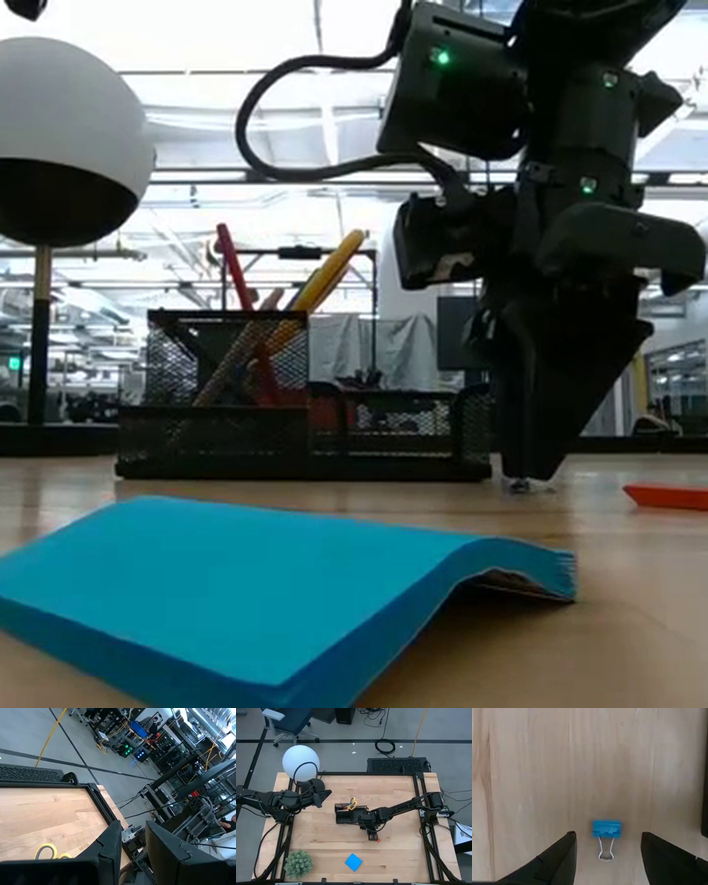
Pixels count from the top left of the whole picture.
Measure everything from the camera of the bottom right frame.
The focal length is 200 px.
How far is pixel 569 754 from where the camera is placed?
0.11 metres

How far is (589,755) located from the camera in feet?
0.37

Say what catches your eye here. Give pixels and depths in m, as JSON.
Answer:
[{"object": "small blue binder clip", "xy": [607, 829], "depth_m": 0.113}]

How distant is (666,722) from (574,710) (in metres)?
0.05

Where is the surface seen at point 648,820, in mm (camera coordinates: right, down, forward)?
(33, 14, 112)

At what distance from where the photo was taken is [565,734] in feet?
0.37

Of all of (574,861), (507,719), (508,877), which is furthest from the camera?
(507,719)

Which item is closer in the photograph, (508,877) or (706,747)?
(508,877)

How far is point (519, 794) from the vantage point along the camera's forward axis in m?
0.12

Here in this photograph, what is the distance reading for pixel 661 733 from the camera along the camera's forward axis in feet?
0.35

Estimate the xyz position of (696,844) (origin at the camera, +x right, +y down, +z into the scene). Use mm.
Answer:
(59, 27, 110)

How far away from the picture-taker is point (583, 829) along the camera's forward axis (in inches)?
4.56

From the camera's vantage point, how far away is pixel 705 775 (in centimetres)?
10.7

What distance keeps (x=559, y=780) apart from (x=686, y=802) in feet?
0.23

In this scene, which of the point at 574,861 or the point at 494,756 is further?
the point at 494,756

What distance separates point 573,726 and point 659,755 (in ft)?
0.16

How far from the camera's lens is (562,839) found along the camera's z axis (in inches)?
3.67
